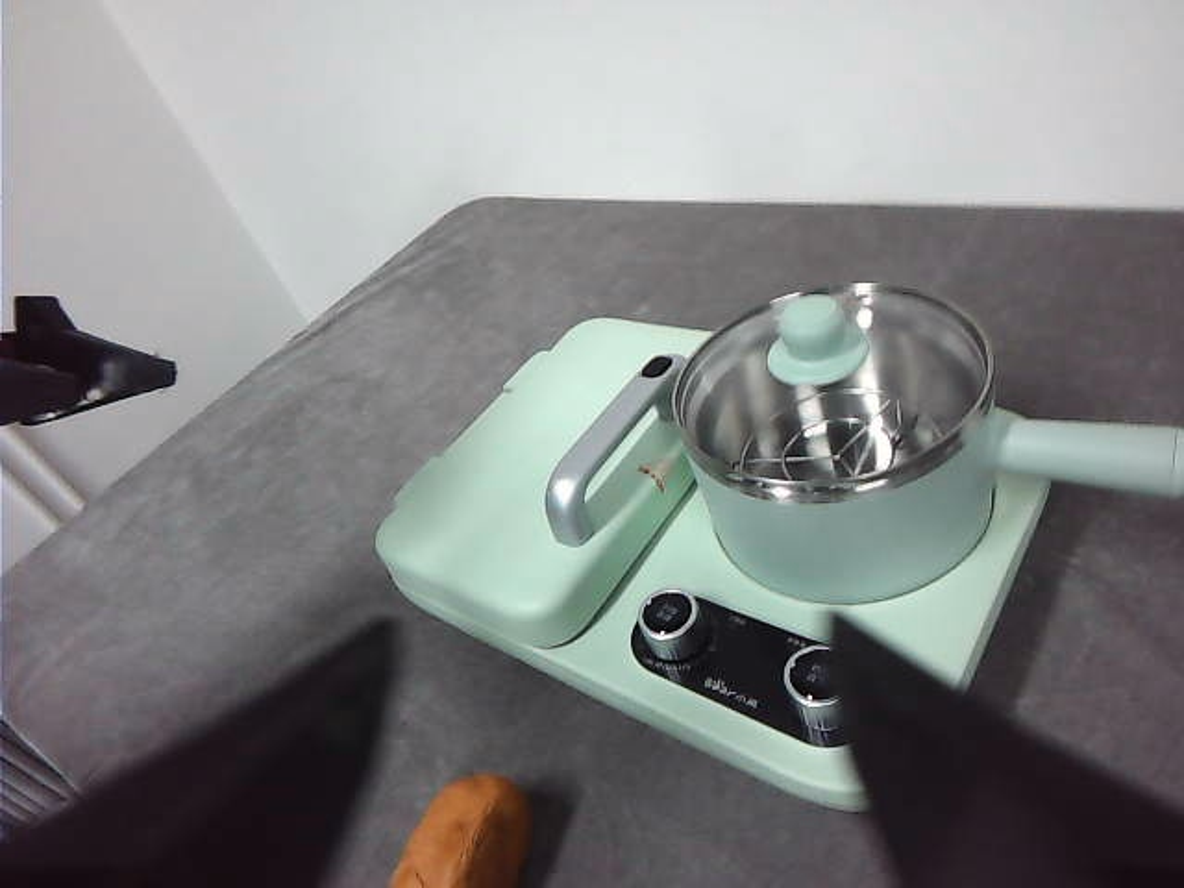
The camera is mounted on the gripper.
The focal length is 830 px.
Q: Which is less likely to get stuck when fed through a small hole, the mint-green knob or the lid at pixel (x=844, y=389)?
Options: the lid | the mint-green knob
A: the mint-green knob
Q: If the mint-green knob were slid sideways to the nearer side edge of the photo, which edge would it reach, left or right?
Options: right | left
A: right
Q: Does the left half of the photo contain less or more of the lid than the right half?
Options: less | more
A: less
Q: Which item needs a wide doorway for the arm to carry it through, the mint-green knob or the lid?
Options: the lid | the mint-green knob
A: the lid
